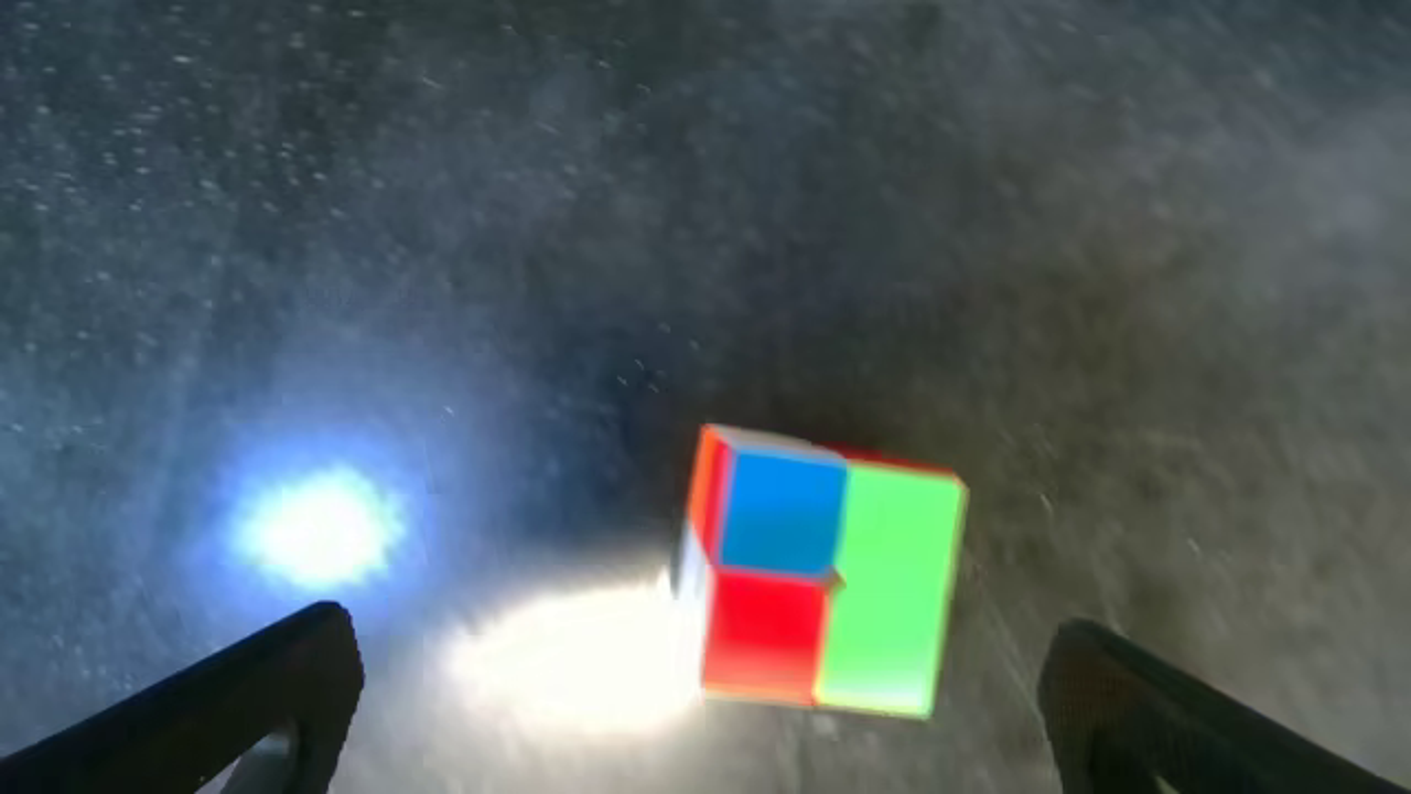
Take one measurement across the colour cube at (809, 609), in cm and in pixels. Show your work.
True span: about 5.0 cm
Endpoints: (794, 703), (835, 453)
Apparent span = sqrt((835 - 794)^2 + (703 - 453)^2) = 253 px
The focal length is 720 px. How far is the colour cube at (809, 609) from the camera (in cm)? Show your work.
Depth = focal length * true span / apparent span = 720 * 5.0 / 253 = 14.2 cm
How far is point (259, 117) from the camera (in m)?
0.179
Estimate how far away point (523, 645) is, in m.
0.188
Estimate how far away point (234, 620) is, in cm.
18.1
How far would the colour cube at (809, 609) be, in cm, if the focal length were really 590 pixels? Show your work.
Depth = focal length * true span / apparent span = 590 * 5.0 / 253 = 11.7 cm
